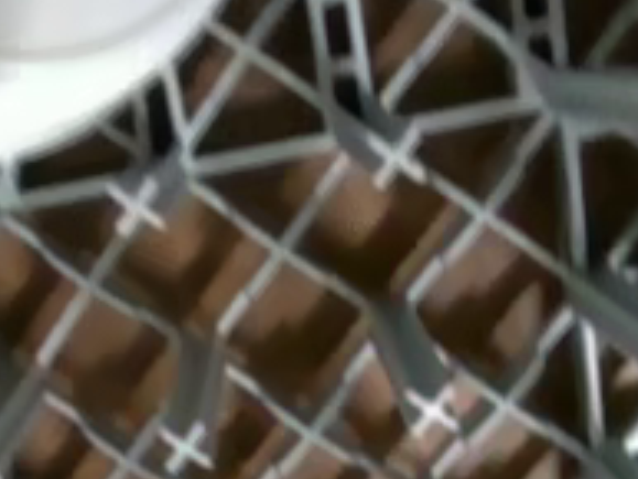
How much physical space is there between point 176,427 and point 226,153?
0.300ft

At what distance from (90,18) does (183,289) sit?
12.7cm

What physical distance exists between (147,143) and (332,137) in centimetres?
5.0

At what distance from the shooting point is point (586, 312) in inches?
11.84

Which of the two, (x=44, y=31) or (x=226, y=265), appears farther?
(x=226, y=265)

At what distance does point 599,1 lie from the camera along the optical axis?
11.91 inches

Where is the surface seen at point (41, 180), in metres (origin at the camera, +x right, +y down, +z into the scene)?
(-0.079, -0.017, 0.300)

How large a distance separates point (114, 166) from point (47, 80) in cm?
10.9

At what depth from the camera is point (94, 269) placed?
0.967ft

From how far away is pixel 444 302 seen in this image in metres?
0.321

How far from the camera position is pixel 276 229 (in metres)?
0.308

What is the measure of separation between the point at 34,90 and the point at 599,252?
0.585ft

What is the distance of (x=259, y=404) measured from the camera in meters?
0.323

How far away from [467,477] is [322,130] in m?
0.114

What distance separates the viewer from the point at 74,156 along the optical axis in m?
0.300

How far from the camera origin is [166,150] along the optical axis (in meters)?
0.295

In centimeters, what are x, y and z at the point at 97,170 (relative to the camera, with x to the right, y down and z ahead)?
(-6.3, -2.0, 30.2)

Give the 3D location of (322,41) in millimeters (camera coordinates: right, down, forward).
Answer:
(-1, -51, 292)

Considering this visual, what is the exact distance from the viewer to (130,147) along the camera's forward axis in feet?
0.968
